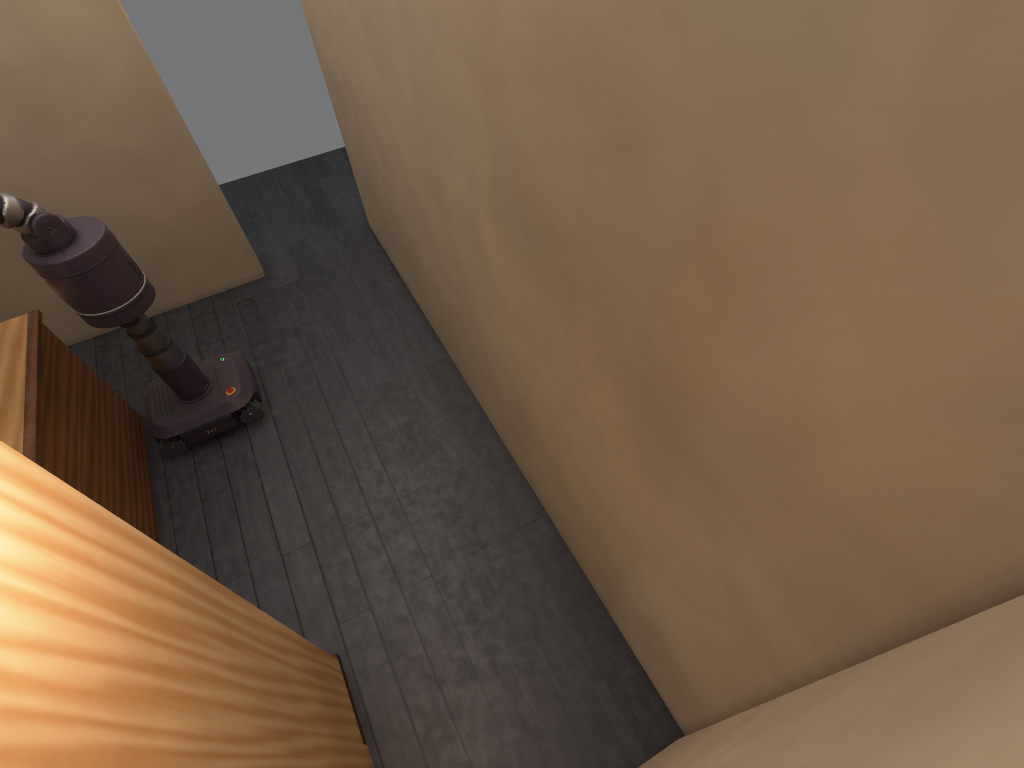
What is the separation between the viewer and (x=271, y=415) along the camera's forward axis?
2904 mm

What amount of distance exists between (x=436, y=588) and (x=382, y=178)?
1.992 metres

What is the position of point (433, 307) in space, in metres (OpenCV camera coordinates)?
(-0.426, -0.416, 2.943)

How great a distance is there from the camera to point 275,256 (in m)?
3.715

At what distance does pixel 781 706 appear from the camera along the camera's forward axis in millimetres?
936

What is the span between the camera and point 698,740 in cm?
135.9

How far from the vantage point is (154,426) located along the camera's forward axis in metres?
2.666

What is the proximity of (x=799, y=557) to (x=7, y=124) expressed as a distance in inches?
137.62

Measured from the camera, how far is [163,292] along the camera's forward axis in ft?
10.963

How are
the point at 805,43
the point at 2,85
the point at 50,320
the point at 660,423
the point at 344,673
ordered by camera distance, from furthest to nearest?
the point at 50,320, the point at 2,85, the point at 344,673, the point at 660,423, the point at 805,43

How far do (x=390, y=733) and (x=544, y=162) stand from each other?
202.4 centimetres

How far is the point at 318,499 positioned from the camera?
2.591 metres

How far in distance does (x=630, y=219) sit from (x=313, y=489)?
2.200 metres

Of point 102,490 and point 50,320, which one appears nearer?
point 102,490

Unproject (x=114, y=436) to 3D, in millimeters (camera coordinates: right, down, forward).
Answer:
(-1859, 246, 2534)

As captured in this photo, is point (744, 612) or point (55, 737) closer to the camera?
point (55, 737)

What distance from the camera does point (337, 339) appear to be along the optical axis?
321.7 cm

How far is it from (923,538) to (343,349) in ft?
9.646

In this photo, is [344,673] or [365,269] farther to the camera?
[365,269]

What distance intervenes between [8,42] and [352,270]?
181.9cm

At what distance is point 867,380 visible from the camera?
0.637 m

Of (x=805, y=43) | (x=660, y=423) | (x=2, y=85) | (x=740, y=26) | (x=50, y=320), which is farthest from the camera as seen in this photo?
(x=50, y=320)

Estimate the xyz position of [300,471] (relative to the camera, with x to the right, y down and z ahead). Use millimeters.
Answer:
(-1049, 434, 2688)
